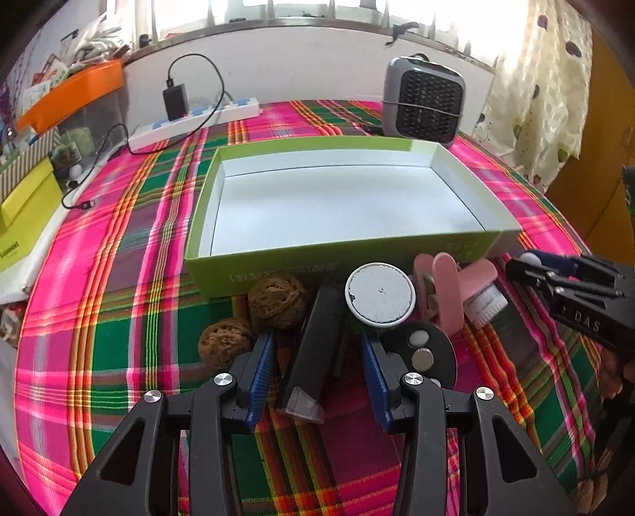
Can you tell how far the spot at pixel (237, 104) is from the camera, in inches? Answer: 14.0 inches
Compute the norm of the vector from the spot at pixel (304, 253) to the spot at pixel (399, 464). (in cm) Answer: 11.9 centimeters
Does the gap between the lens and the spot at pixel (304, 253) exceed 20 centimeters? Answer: No
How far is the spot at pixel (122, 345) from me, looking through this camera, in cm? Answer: 11.4 centimeters
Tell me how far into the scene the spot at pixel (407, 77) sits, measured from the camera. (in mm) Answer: 219 millimeters
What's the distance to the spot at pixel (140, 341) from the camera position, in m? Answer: 0.118 meters
